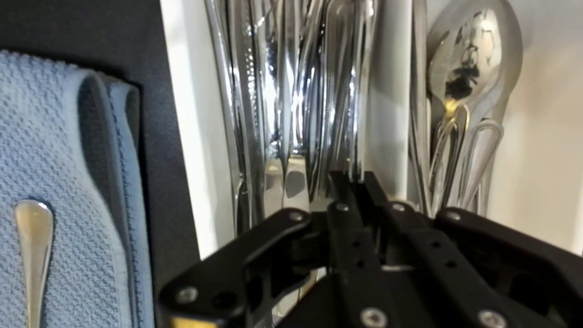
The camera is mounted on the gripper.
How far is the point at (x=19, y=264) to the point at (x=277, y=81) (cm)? Looks like 18.3 cm.
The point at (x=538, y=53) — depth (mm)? Approximately 180 mm.
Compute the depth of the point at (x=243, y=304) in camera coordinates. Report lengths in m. Around 0.087 m.
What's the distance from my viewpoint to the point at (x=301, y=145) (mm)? Approximately 183 mm.
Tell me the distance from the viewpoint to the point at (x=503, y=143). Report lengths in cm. It's 19.7 cm away.
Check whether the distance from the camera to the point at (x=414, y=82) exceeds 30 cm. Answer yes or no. No.
